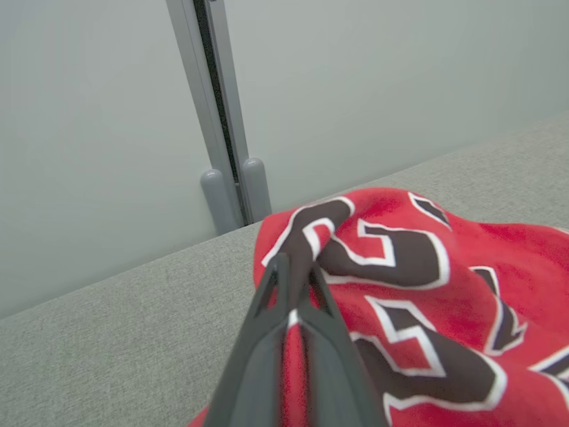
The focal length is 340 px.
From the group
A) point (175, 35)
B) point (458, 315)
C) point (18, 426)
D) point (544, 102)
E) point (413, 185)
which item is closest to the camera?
point (458, 315)

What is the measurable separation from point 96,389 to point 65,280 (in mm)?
495

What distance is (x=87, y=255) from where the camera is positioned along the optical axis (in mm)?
592

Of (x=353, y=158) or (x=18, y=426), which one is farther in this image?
(x=353, y=158)

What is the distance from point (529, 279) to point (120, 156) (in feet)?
1.735

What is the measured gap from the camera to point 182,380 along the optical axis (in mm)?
189

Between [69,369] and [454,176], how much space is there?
342 millimetres

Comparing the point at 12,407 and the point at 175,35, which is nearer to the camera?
the point at 12,407

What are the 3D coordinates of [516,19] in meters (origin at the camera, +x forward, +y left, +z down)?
(0.670, -0.465, -0.391)

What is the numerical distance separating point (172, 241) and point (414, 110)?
21.75 inches

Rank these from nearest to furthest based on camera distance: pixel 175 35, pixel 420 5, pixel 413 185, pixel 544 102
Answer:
pixel 413 185, pixel 175 35, pixel 420 5, pixel 544 102

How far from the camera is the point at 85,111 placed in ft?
1.539

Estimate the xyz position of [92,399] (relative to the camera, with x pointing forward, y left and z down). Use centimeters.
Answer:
(18.8, 11.0, 10.7)

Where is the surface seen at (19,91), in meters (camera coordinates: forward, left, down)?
(0.426, 0.321, -0.149)

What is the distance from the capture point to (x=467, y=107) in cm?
76.0

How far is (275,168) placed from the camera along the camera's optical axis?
65.5 cm

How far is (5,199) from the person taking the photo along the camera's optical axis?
488 millimetres

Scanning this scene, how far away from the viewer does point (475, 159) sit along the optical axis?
339 millimetres

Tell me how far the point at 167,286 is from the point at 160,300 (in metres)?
0.014

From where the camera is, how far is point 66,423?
0.585 feet

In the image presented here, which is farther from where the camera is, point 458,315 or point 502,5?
point 502,5

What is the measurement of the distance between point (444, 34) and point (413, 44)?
2.76 inches

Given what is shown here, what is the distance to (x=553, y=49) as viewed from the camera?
0.765 metres
